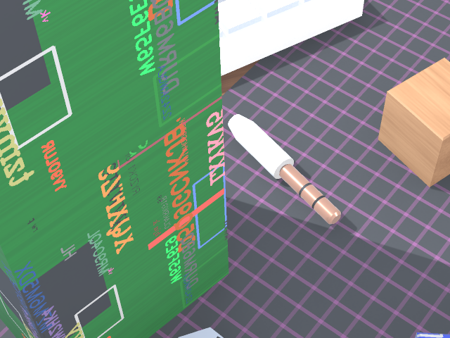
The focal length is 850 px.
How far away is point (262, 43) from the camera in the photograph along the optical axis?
0.362 metres

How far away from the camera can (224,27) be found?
1.189 feet

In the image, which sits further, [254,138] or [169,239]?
[254,138]

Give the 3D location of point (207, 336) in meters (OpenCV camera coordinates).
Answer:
(-0.006, 0.055, 0.281)

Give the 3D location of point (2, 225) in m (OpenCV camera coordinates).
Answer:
(-0.052, 0.013, 0.198)

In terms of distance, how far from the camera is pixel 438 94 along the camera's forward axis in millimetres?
317

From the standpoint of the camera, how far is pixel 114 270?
0.247 m

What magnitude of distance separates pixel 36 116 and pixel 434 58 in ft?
0.757

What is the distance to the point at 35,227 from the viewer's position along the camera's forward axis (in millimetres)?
208

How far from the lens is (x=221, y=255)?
0.292 metres

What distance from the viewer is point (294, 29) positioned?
0.366 m

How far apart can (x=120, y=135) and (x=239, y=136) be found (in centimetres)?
13.1

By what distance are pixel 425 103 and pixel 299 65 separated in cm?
7.2

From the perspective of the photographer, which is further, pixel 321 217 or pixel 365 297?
pixel 321 217

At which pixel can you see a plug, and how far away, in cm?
(280,165), 32.6 cm

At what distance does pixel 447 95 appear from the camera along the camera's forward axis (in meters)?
0.317

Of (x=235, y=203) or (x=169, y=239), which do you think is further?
(x=235, y=203)

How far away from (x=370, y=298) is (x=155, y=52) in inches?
5.57
